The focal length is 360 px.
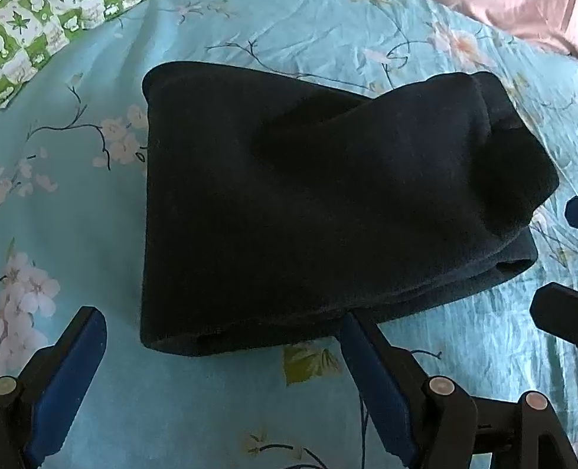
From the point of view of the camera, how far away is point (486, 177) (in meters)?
0.187

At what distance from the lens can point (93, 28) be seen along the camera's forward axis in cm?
34.1

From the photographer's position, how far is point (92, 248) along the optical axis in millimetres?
189

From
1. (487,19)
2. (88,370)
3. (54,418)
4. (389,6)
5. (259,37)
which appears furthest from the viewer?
(487,19)

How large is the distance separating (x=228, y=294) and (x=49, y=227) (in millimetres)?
141

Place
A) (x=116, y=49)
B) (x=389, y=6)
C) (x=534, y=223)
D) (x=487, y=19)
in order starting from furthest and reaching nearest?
(x=487, y=19), (x=389, y=6), (x=116, y=49), (x=534, y=223)

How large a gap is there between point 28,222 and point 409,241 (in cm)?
22.1

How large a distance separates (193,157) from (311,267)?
0.070 metres

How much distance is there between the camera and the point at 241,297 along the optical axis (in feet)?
0.424

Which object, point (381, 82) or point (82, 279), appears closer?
point (82, 279)

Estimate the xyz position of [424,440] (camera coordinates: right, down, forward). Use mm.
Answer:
(32, 46, 69)

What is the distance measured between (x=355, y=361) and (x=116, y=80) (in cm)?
30.9

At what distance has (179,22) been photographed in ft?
1.199

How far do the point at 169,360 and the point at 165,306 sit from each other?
0.050 m

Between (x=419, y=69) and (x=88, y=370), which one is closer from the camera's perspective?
(x=88, y=370)

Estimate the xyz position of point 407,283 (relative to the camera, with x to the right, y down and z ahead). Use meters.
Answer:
(0.052, 0.021, 0.151)

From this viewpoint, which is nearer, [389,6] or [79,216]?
[79,216]

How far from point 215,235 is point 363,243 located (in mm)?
62

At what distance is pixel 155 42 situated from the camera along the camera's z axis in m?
0.332

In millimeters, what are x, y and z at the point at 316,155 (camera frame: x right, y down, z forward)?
(14, -37, 170)

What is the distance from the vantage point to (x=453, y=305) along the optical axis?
8.24 inches

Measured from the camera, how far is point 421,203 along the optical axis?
16.7cm

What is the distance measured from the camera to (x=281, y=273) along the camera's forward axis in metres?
0.136
